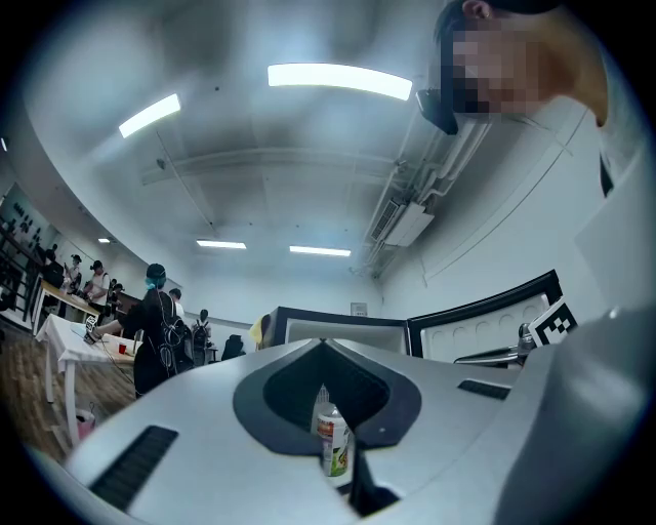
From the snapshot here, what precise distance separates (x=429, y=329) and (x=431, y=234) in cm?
277.1

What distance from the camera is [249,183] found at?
240.6cm

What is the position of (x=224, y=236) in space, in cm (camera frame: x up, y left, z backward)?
(69.4, 269.9, -360.4)

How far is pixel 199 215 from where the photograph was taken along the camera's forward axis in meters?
2.944

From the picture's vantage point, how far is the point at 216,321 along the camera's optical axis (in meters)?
3.551

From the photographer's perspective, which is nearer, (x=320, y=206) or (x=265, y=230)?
(x=320, y=206)

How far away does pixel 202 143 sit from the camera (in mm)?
1682

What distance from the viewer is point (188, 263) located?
3773 mm

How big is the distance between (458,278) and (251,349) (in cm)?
462.9

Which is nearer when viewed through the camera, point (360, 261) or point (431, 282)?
point (431, 282)

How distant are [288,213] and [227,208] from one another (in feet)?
4.470

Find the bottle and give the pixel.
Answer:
(329,438)

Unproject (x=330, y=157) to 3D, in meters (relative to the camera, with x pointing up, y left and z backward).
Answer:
(1.590, -0.043, -2.066)

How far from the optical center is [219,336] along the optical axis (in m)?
3.421

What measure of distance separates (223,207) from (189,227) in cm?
151.0

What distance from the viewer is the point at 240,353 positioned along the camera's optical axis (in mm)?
3337

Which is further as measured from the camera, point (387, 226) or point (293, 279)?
point (293, 279)

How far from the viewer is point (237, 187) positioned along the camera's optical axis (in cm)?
245.3
